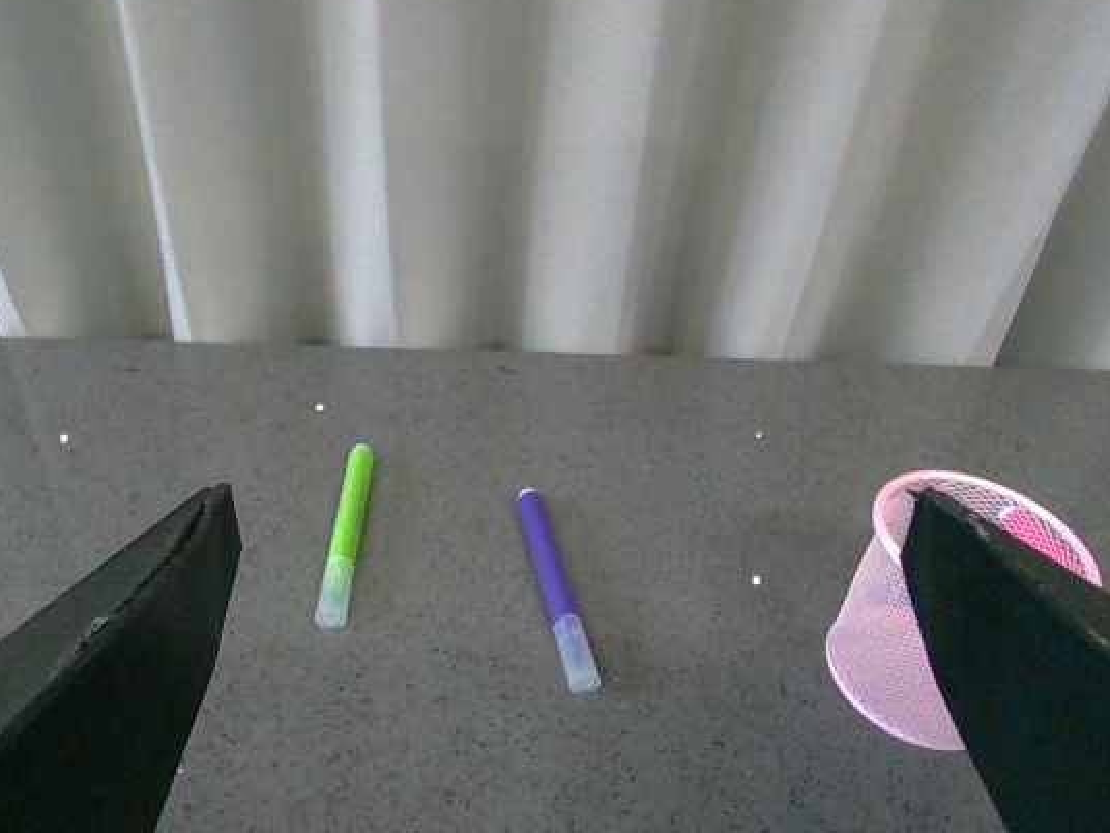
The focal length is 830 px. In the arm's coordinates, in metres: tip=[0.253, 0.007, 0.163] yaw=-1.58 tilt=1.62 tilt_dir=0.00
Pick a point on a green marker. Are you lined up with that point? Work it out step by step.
Green marker: pixel (342, 535)
Spot straight below the gripper: below the picture
Error right in the picture: about -0.085 m
Error up in the picture: about 0.288 m
Picture right, in the arm's axes = (cos(yaw), sin(yaw)) = (cos(-1.58), sin(-1.58)) = (-0.009, -1.000)
Picture up, in the arm's axes = (-sin(yaw), cos(yaw)) = (1.000, -0.009)
Move = error right * picture right + error up * picture up = -0.085 * (-0.009, -1.000) + 0.288 * (1.000, -0.009) = (0.289, 0.082) m
New position = tip + move = (0.253, 0.007) + (0.289, 0.082) = (0.542, 0.089) m
Distance to move = sqrt(0.289^2 + 0.082^2) = 0.300 m
Lined up (within 0.02 m)? 0.300 >= 0.02, so no
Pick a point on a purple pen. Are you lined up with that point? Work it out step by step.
Purple pen: pixel (558, 591)
Spot straight below the gripper: below the picture
Error right in the picture: about 0.036 m
Error up in the picture: about 0.253 m
Picture right, in the arm's axes = (cos(yaw), sin(yaw)) = (cos(-1.58), sin(-1.58)) = (-0.009, -1.000)
Picture up, in the arm's axes = (-sin(yaw), cos(yaw)) = (1.000, -0.009)
Move = error right * picture right + error up * picture up = 0.036 * (-0.009, -1.000) + 0.253 * (1.000, -0.009) = (0.253, -0.038) m
New position = tip + move = (0.253, 0.007) + (0.253, -0.038) = (0.506, -0.031) m
Distance to move = sqrt(0.253^2 + (-0.038)^2) = 0.256 m
Lined up (within 0.02 m)? 0.256 >= 0.02, so no
